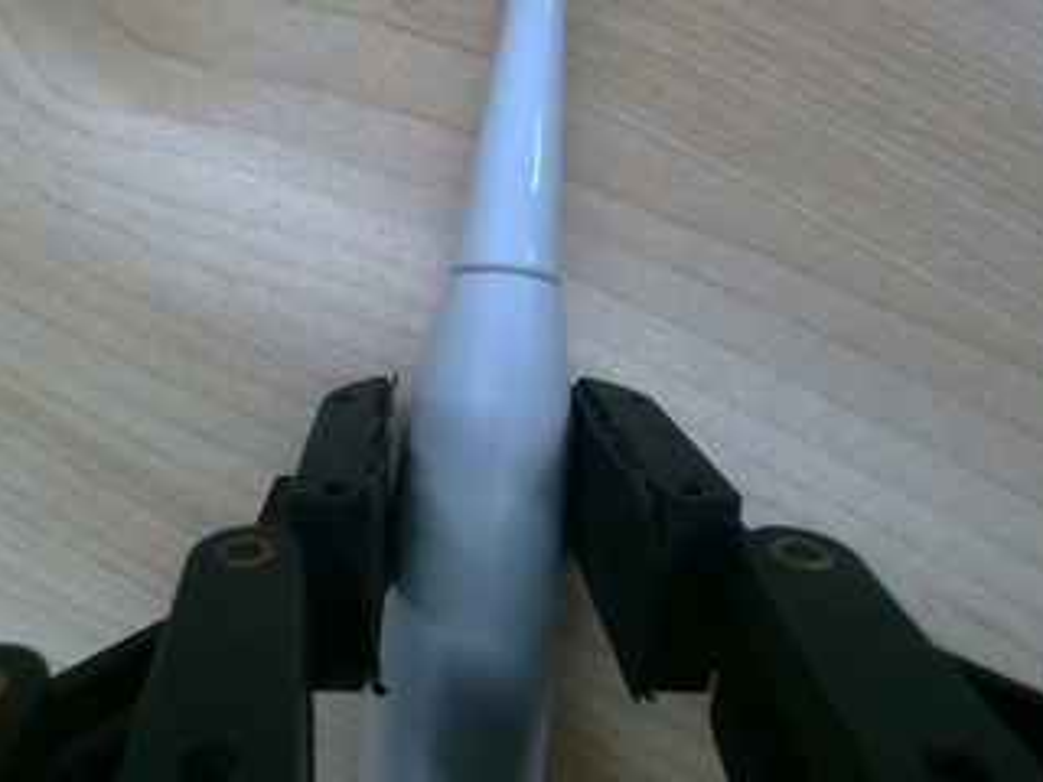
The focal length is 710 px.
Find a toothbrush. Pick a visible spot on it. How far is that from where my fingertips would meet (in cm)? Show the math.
Where the fingertips would meet: at (478, 431), depth ≈ 11.2 cm
Toothbrush: at (461, 721), depth ≈ 8.1 cm
Ahead = object depth - fingertip depth = 8.1 - 11.2 = -3.1 cm
Right of the fingertips ≈ -0.4 cm
Down from the fingertips ≈ 3.1 cm
Total distance = √(ahead² + right² + down²) = √((-3.1)² + (-0.4)² + 3.1²) = 4.4 cm
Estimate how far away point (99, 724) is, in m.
0.06
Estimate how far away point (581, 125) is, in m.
0.11
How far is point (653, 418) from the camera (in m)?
0.08
